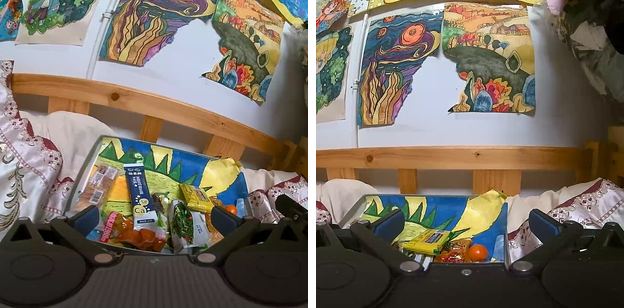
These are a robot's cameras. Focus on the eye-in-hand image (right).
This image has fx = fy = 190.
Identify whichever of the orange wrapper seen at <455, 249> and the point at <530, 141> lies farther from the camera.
The point at <530, 141>
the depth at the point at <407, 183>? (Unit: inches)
18.5 in
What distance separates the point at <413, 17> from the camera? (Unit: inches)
18.8 in
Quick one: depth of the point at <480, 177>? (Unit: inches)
18.2 in
